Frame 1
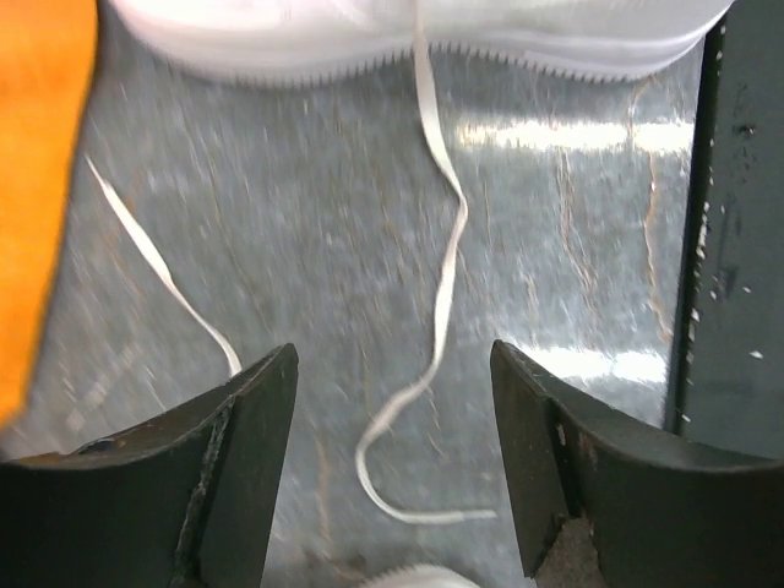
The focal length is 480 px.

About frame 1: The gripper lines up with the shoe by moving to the left.
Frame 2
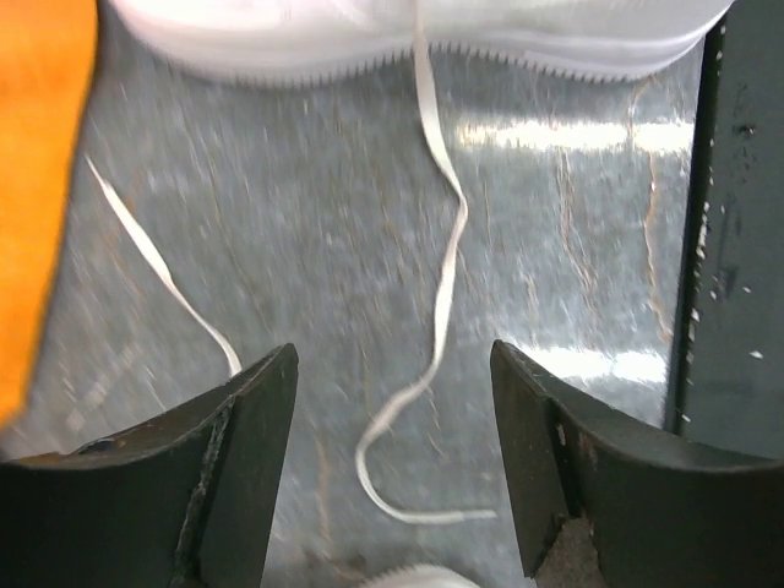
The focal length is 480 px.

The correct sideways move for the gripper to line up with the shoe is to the left.
